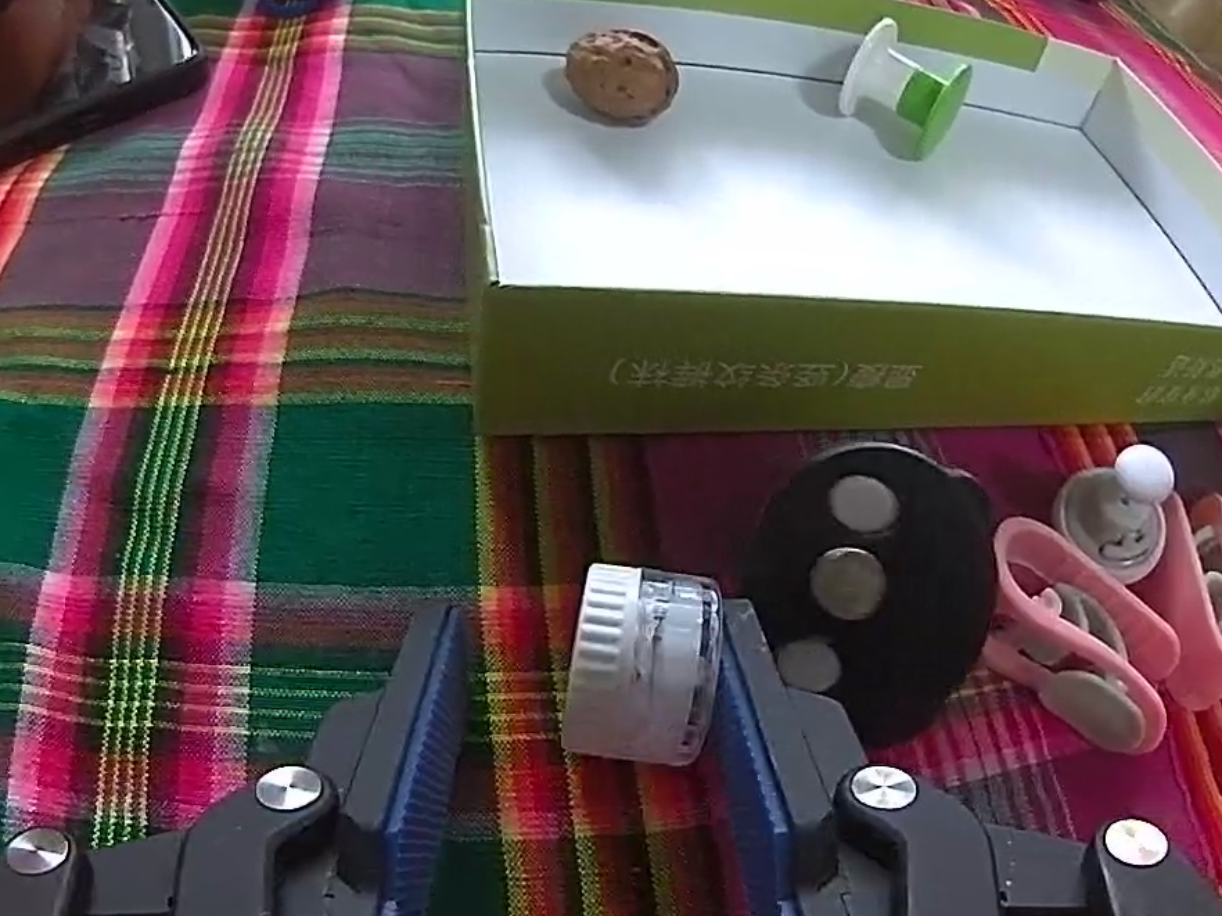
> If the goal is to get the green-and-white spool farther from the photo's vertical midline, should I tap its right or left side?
left
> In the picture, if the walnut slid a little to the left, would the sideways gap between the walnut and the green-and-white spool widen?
yes
